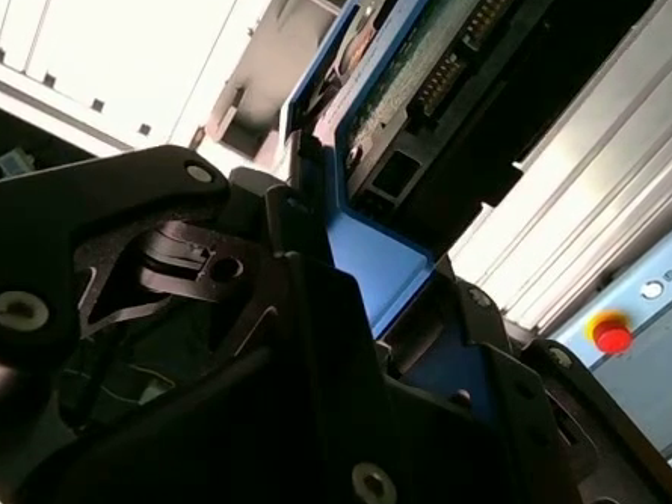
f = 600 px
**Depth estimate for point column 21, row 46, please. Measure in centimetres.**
approximately 42.2cm

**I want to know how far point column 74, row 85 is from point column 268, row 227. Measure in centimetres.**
approximately 39.6cm

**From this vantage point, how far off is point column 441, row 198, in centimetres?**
approximately 12.9cm

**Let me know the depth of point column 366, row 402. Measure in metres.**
approximately 0.078m

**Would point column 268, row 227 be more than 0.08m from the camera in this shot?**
yes

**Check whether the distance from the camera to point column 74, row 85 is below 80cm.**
yes

